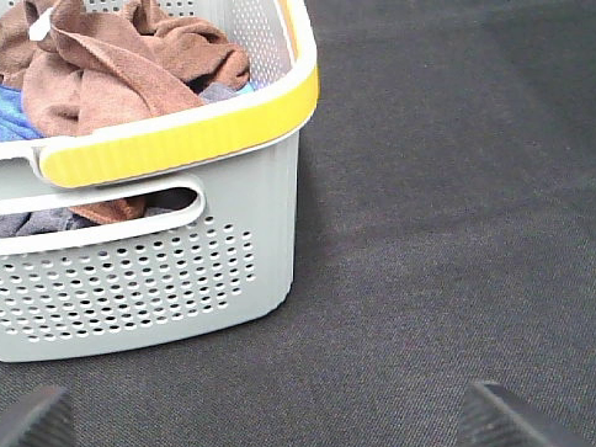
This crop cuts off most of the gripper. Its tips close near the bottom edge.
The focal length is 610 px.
Query: Horizontal alignment with the towel at [107, 74] requires moving which way, left or right?
Result: left
Query: From fingertips to the basket at [120, 283], what's the distance?
Result: 9.7 in
Query: Please tell me if, in the camera image, the end effector must shift up or down to be aimed at the towel at [107, 74].
Result: up
